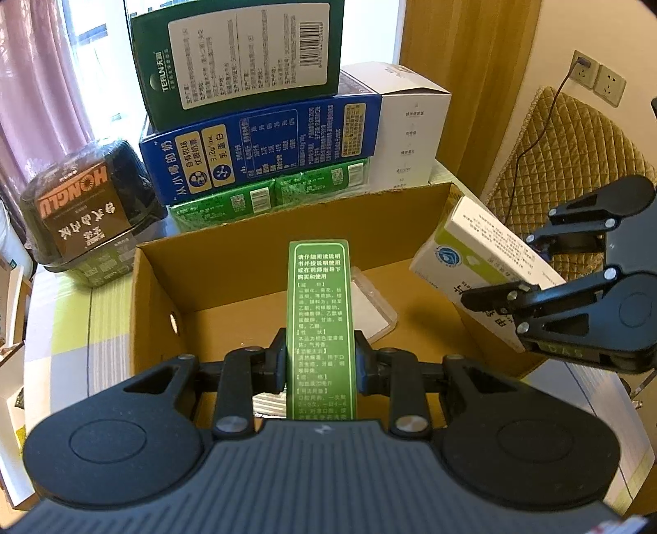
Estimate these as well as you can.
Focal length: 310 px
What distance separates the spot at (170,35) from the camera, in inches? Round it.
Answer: approximately 7 inches
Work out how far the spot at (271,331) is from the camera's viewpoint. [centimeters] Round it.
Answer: approximately 34 centimeters
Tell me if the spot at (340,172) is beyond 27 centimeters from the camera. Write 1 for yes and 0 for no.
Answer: 1
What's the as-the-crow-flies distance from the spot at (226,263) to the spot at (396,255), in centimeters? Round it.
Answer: approximately 21 centimeters
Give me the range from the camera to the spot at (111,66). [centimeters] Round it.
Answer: approximately 91 centimeters
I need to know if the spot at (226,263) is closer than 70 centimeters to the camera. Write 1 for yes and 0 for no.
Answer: 1
